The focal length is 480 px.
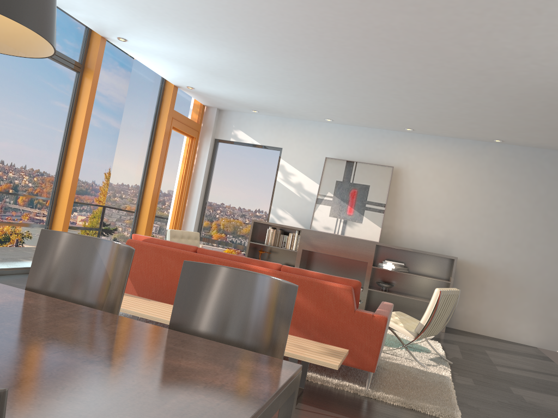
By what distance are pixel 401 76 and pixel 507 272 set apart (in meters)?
4.04

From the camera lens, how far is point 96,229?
714cm

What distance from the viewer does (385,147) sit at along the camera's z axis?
8.52 meters

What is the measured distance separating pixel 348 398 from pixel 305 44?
3.61 metres

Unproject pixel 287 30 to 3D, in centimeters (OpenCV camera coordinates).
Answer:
(9, -180, 497)

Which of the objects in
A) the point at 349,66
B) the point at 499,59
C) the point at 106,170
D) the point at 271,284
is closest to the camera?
the point at 271,284

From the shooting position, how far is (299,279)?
3.79 metres

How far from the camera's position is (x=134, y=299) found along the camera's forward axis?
156 inches

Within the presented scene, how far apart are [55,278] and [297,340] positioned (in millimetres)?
1943

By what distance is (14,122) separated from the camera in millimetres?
5441

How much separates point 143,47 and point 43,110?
153 centimetres

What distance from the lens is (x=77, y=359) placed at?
132 cm

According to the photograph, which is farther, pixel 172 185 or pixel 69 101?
pixel 172 185

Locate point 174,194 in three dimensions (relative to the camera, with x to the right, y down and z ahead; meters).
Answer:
(-1.94, -0.20, 8.99)

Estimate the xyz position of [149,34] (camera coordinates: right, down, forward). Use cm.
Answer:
(-158, -207, 586)

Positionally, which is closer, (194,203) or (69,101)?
(69,101)

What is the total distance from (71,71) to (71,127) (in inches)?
27.8

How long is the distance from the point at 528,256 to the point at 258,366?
7.40 m

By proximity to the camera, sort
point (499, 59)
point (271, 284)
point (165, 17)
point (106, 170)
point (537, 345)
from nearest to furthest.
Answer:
point (271, 284) < point (499, 59) < point (165, 17) < point (106, 170) < point (537, 345)

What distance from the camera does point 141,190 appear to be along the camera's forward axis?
807 centimetres

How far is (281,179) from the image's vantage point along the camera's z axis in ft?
29.5

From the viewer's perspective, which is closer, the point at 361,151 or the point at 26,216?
the point at 26,216

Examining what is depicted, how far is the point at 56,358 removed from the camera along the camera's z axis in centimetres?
130
